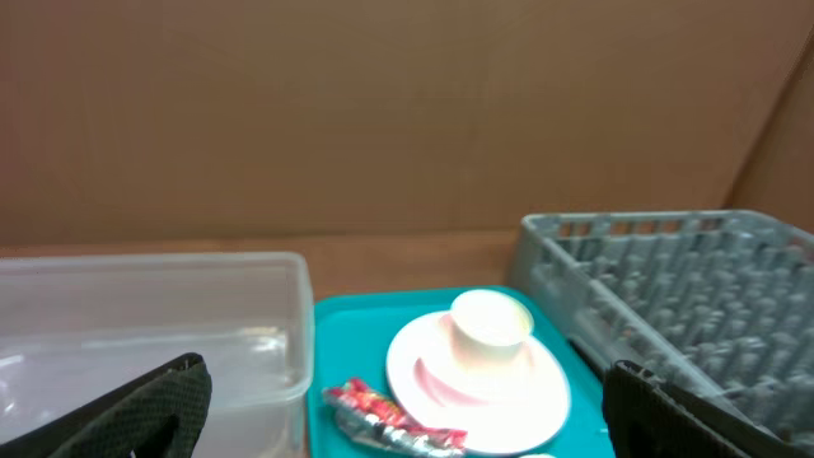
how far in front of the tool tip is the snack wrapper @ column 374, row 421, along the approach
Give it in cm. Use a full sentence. The axial distance from the jaws to the snack wrapper @ column 374, row 421 is 17.6 cm.
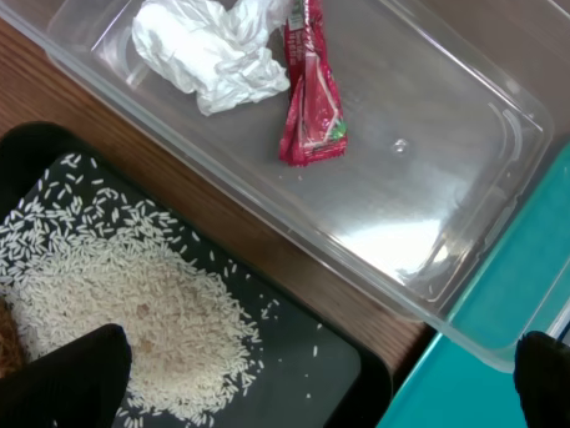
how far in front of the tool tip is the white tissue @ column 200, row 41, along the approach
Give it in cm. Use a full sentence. The axial distance from the jaws to the white tissue @ column 200, row 41 is 16.6 cm.
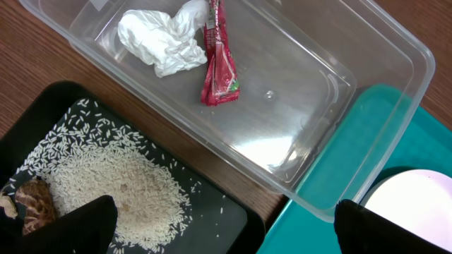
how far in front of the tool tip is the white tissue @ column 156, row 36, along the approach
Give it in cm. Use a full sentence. The axial distance from the jaws to the white tissue @ column 156, row 36 is 16.5 cm.
